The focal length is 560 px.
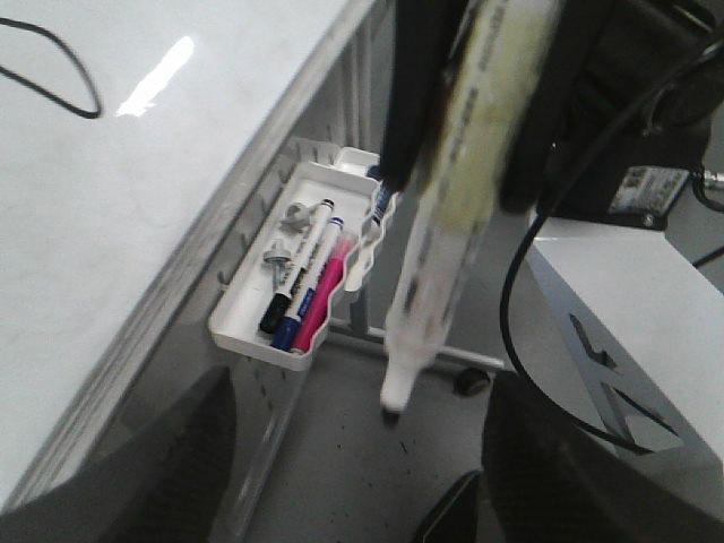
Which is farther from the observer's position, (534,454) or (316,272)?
(316,272)

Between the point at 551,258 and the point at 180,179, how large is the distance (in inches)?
10.72

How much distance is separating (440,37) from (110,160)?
8.72 inches

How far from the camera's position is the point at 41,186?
254 millimetres

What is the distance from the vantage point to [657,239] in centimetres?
43.2

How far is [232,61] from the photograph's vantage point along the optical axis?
1.164 feet

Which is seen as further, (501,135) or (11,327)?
(11,327)

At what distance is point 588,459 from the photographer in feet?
0.262

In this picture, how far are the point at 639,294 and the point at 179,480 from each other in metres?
0.407

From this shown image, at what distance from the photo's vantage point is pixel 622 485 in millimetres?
74

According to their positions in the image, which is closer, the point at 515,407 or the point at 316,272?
the point at 515,407

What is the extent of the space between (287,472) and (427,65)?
108.7cm

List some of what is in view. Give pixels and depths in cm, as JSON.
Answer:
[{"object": "castor", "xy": [470, 381], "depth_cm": 114.6}, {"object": "white tray", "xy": [243, 327], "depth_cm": 45.2}, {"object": "marker", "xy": [454, 227], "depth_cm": 11.7}, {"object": "whiteboard", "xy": [113, 191], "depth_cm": 27.8}, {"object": "white cabinet", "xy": [635, 306], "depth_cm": 41.4}]

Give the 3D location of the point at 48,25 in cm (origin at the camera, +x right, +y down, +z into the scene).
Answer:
(-15.3, -10.8, 27.3)

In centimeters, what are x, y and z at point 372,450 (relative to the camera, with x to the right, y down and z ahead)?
(1.9, 39.7, 110.1)

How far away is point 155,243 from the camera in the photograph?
28.7 cm

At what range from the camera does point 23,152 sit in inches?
9.91

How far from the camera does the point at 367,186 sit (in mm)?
551
